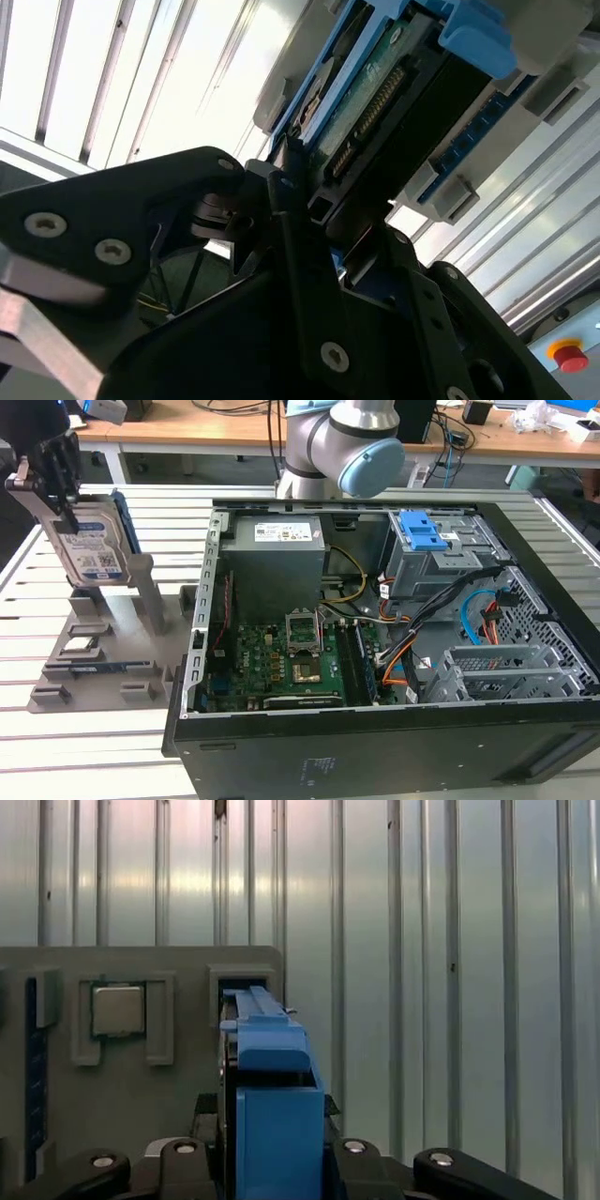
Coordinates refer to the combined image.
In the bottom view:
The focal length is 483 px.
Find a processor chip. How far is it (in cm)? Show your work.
Pixel: (119, 1011)
Edges: (118, 984), (118, 1037)
Apparent size = 1037 − 984 = 53 px
Actual size ≈ 3.3 cm
Distance = focal length × actual size ÷ apparent size = 483 × 3.3 ÷ 53 = 30.1 cm
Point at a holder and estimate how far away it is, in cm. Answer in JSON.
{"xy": [147, 1118], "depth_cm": 31.4}
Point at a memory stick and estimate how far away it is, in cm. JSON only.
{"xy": [30, 1071], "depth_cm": 29.4}
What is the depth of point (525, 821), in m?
0.33
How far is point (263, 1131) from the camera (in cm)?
11.3
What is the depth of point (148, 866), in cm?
32.9
